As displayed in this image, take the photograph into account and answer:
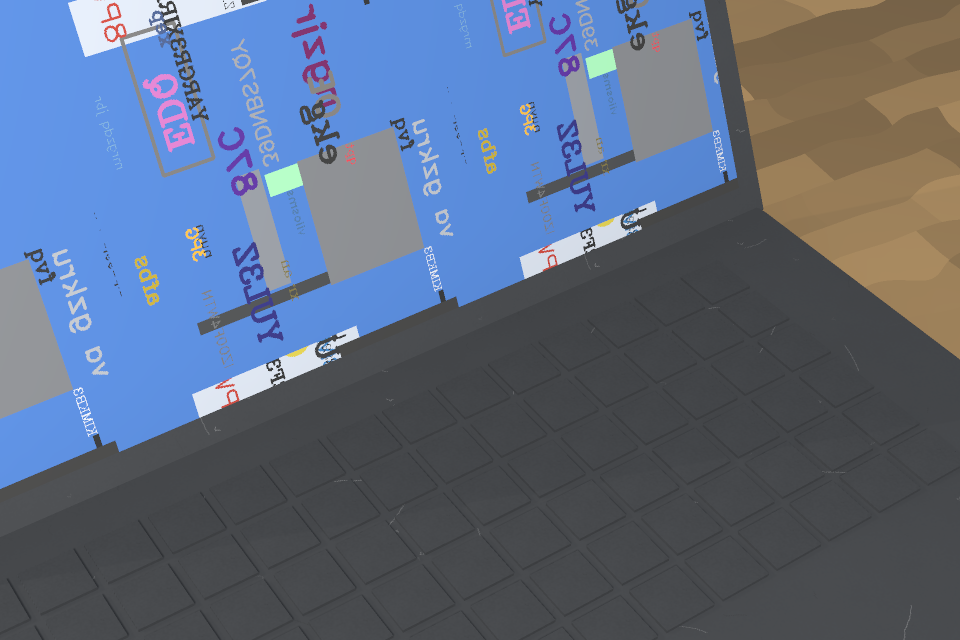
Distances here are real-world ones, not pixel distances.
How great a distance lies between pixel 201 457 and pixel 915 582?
0.202 m

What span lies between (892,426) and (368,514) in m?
0.157

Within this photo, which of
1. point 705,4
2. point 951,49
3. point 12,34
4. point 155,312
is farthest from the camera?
point 951,49

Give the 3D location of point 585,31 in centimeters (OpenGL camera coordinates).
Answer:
(3.3, 9.1, -51.6)

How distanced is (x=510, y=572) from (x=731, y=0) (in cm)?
34.2

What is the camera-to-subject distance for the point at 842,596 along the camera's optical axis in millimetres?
435

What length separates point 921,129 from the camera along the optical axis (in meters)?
0.623

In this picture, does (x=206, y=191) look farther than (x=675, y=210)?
No

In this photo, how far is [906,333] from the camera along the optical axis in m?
0.516

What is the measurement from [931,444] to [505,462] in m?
0.124

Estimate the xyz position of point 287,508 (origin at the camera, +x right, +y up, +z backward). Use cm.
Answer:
(-5.4, -5.3, -45.6)

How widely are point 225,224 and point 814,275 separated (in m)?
0.196

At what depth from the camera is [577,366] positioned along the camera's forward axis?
50.2 centimetres

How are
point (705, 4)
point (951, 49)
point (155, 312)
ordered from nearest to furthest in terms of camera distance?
point (155, 312)
point (705, 4)
point (951, 49)

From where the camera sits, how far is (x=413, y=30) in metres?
0.485

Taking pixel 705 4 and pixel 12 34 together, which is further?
pixel 705 4

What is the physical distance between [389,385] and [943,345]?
0.181 metres

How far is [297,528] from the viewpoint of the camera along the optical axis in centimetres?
45.1

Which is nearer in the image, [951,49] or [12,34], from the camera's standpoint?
[12,34]

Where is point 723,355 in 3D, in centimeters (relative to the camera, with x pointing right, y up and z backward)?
(7.5, -1.1, -50.7)

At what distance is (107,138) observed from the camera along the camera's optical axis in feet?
1.456

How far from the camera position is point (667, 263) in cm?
54.1

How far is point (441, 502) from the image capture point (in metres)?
0.458
